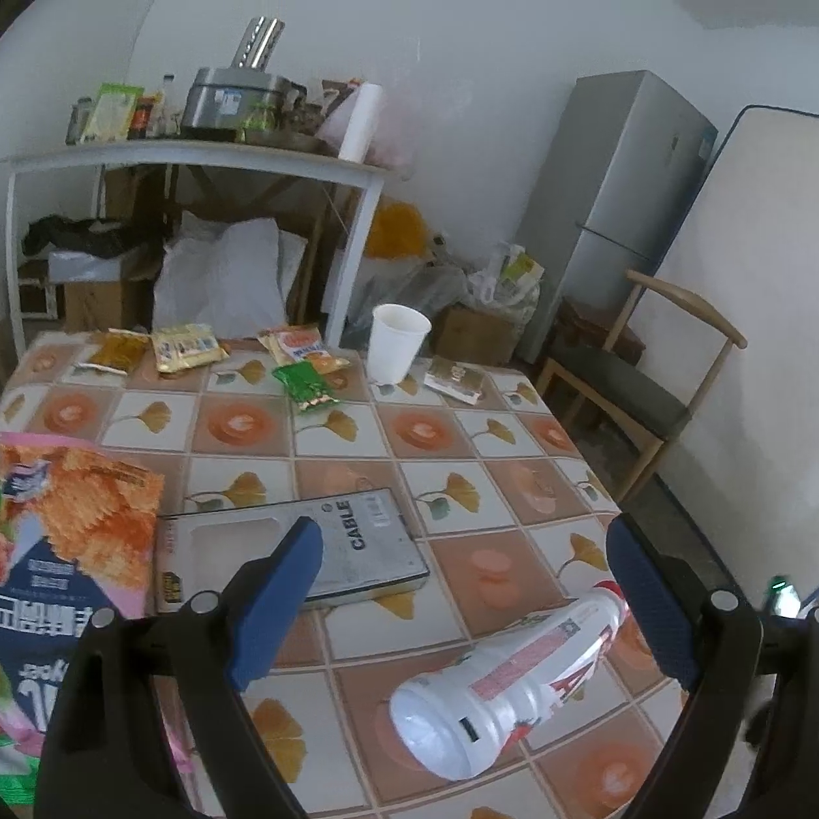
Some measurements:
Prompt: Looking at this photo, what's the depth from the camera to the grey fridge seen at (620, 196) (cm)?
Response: Maybe 153.1 cm.

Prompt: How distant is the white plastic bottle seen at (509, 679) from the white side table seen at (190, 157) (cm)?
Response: Roughly 101.5 cm.

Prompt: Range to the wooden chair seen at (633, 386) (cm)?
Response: Somewhere near 107.1 cm.

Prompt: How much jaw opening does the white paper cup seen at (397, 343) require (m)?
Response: My estimate is 0.062 m.

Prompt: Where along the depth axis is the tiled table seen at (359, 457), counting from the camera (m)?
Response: I'd say 0.372 m.

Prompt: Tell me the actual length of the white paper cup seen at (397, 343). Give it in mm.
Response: Best guess, 104 mm.

